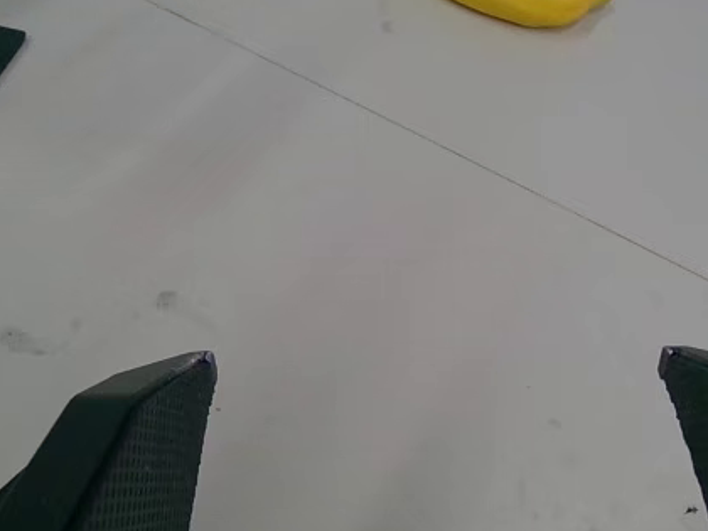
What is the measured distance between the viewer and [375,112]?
13.35 inches

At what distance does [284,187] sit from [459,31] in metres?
0.173

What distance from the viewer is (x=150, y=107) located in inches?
12.39

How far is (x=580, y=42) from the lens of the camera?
0.411 m

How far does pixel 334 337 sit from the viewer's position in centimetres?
24.9

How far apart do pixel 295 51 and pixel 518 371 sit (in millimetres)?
209

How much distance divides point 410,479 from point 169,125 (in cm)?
19.3

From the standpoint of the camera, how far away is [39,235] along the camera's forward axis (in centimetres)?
25.9

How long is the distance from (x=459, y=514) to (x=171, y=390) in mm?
158

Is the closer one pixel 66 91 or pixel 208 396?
pixel 208 396

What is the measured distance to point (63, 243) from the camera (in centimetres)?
25.8

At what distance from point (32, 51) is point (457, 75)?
0.705 ft

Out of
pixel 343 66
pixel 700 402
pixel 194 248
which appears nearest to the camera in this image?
pixel 700 402

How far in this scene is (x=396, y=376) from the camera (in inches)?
9.59

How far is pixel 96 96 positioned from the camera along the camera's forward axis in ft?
1.028

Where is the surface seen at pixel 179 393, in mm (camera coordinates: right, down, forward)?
(-23, 17, 87)

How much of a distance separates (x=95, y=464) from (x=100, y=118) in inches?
10.58

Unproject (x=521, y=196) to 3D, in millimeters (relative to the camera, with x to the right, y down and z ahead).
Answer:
(80, -32, 317)

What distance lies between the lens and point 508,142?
0.341 m

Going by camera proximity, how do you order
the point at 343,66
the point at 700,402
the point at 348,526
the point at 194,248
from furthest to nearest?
the point at 343,66 → the point at 194,248 → the point at 348,526 → the point at 700,402

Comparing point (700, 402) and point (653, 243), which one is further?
point (653, 243)

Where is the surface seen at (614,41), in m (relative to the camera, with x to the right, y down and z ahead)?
(0.164, -0.140, 0.418)

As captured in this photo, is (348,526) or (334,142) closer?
(348,526)
